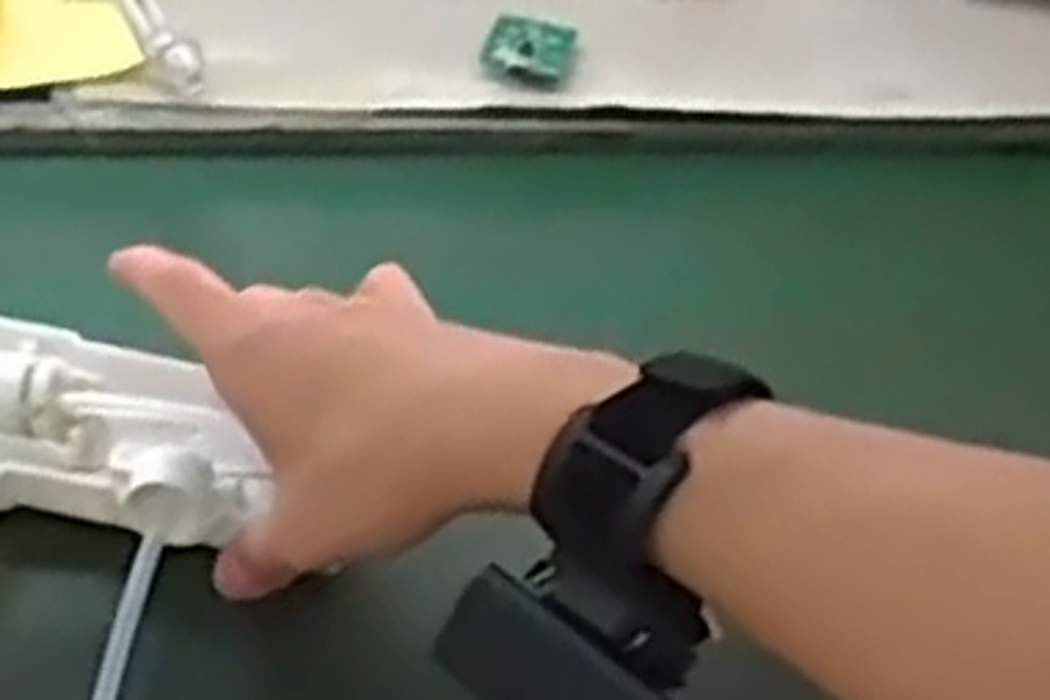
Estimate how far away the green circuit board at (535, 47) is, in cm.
74.2
